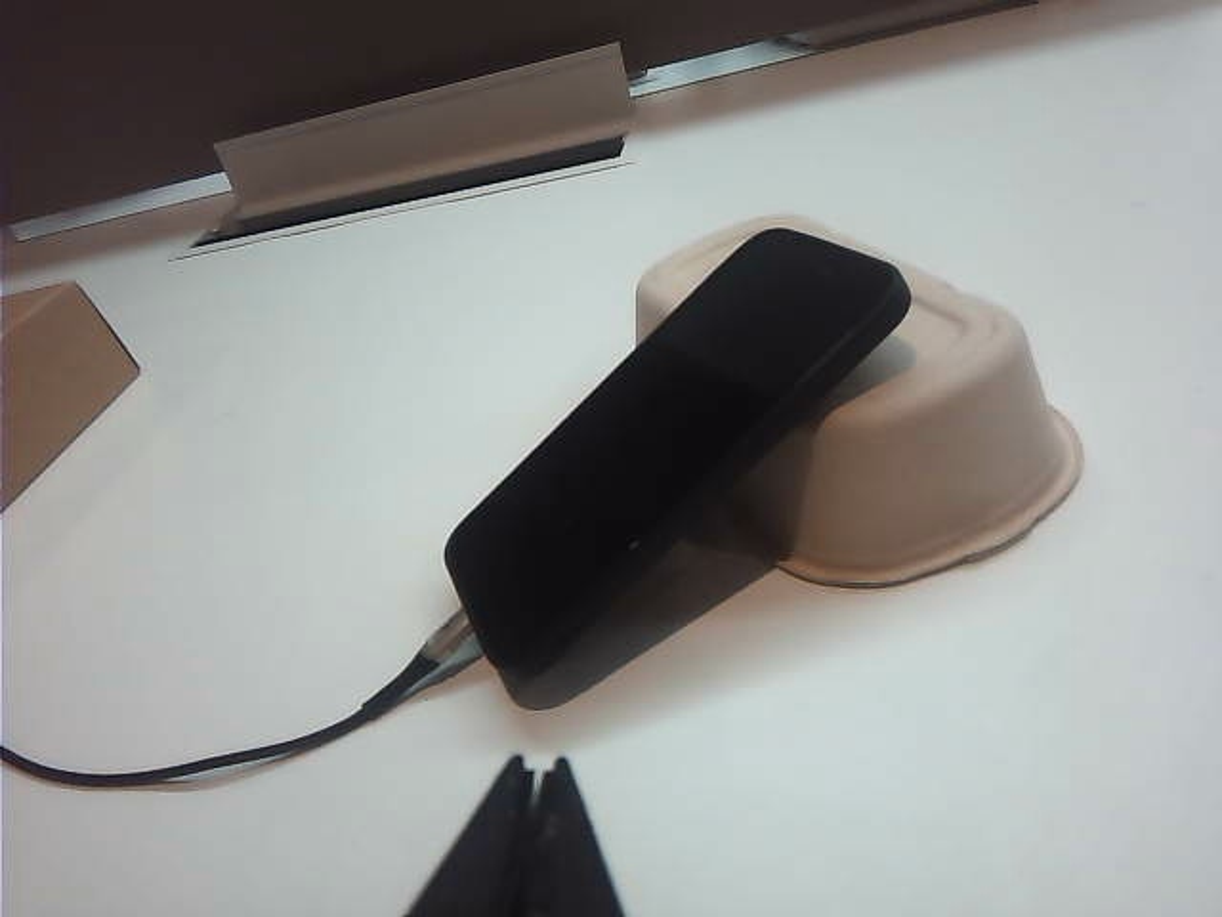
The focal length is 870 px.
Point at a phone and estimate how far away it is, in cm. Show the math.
Pixel: (600, 545)
Edges: (495, 665), (893, 266)
Size in pixels = sqrt((893 - 495)^2 + (665 - 266)^2) = 564 px
Actual size ≈ 16.4 cm
Depth = focal length * actual size / size in pixels = 870 * 16.4 / 564 = 25.3 cm
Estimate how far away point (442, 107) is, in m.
0.713
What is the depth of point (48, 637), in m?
0.353
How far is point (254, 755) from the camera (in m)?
0.273
